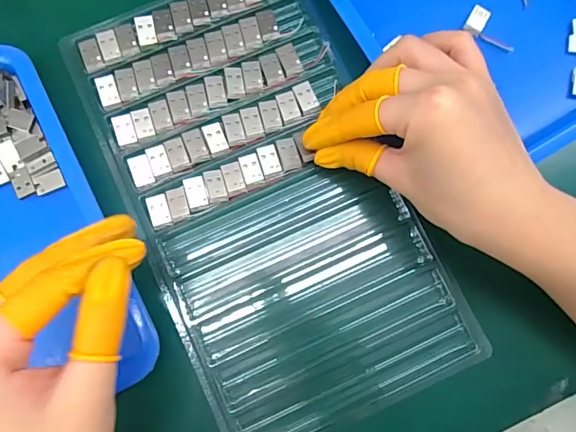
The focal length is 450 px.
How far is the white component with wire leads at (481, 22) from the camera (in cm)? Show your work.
Opposite edges: (468, 16), (513, 49)
True size ≈ 3.7 cm
Size in the image = √((513 - 468)² + (49 - 16)²) = 56 px
Distance from the camera = focal length × true size / size in the image = 450 × 3.7 / 56 = 29.7 cm
